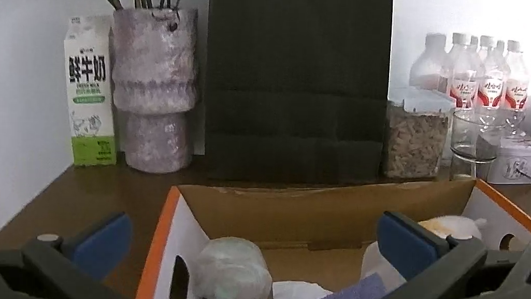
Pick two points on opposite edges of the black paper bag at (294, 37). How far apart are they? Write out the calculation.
True size ≈ 24.5 cm
Edge pixels: (208, 33), (389, 43)
Size in pixels = √((389 − 208)² + (43 − 33)²) = 181 px
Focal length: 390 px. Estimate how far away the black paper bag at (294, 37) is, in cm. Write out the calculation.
Depth = focal length × true size ÷ size in pixels = 390 × 24.5 ÷ 181 = 52.8 cm
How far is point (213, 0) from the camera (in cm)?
50.1
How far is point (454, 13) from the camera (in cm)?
59.2
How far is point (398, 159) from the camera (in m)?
0.55
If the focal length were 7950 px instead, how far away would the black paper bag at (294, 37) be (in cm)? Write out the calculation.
Depth = focal length × true size ÷ size in pixels = 7950 × 24.5 ÷ 181 = 1076.1 cm
